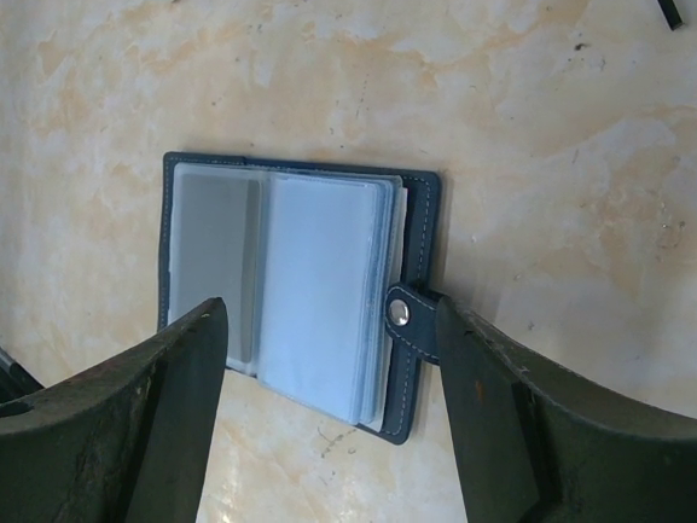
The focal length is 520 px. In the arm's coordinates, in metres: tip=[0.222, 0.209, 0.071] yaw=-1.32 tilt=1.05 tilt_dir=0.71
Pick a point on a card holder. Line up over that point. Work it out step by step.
Card holder: pixel (422, 184)
Spot straight below the gripper: (408, 297)
Gap right in the picture ≈ 0.001 m
Gap up in the picture ≈ 0.041 m
Picture right, in the arm's axes = (cos(yaw), sin(yaw)) = (cos(-1.32), sin(-1.32)) = (0.248, -0.969)
Picture up, in the arm's axes = (-sin(yaw), cos(yaw)) = (0.969, 0.248)
Move = gap right · picture right + gap up · picture up = 0.001 · (0.248, -0.969) + 0.041 · (0.969, 0.248) = (0.040, 0.009) m
Target = tip + move = (0.222, 0.209) + (0.040, 0.009) = (0.262, 0.218) m
Length of the move = √(0.040² + 0.009²) = 0.041 m
Lined up before moving (within 0.02 m)? 0.041 ≥ 0.02, so no
